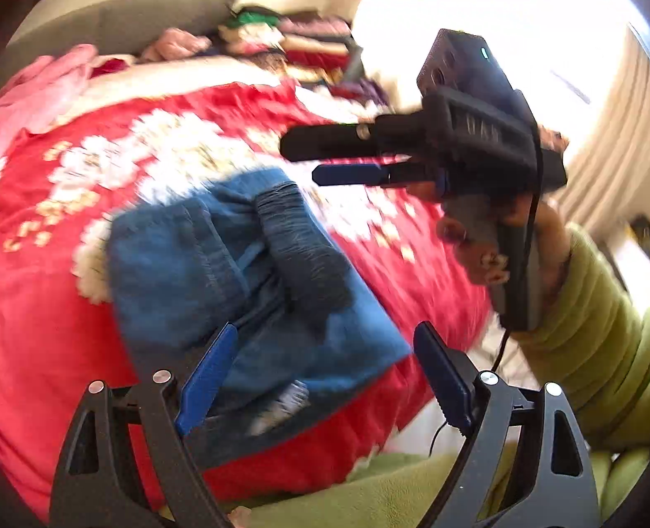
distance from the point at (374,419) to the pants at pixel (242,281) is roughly 14.7cm
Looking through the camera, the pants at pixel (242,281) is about 14.7cm away.
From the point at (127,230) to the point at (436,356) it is 20.0cm.
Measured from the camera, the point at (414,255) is 27.2cm away.
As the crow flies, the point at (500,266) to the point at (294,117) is 44.8cm.
